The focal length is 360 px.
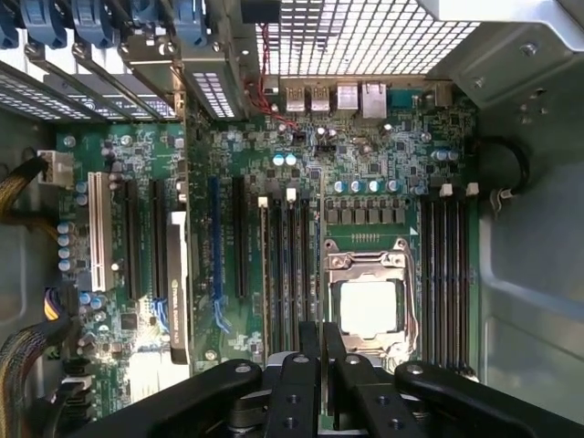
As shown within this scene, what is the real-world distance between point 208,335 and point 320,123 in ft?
0.592

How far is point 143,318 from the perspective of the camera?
27.4 centimetres

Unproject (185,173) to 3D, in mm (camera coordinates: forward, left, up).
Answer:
(201, 59, 28)

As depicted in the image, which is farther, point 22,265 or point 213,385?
point 22,265

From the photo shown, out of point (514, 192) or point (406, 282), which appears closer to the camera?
point (514, 192)

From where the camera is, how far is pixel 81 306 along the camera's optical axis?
0.866 feet

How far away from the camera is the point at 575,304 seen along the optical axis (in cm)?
19.4

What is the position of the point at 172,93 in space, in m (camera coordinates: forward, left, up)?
(0.203, 0.068, 0.074)

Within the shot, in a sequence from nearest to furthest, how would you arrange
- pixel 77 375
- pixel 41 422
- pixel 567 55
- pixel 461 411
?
pixel 461 411 → pixel 567 55 → pixel 41 422 → pixel 77 375

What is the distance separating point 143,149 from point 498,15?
23.5 cm

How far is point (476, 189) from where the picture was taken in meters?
0.263

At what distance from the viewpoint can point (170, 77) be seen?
0.592 ft

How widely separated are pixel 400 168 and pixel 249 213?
12.2 cm

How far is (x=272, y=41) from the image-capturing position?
0.186 metres

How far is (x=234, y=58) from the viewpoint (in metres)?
0.184

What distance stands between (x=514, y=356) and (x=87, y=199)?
32.3 cm

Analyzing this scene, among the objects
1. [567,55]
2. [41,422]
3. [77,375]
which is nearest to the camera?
[567,55]

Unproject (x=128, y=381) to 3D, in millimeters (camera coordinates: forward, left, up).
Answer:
(274, 126, -122)

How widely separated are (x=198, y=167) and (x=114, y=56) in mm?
76

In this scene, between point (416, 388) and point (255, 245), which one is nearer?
point (416, 388)

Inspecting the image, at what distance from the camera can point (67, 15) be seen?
151 millimetres

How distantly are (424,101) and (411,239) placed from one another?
10.6cm

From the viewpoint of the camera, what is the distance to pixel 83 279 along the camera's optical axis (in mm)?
264
